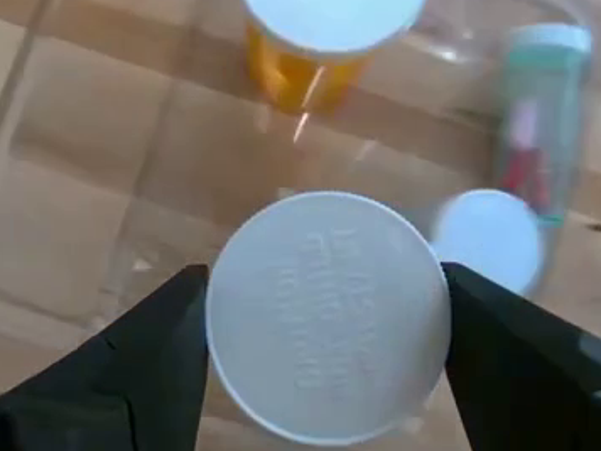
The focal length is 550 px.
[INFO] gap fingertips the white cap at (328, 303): 11 millimeters
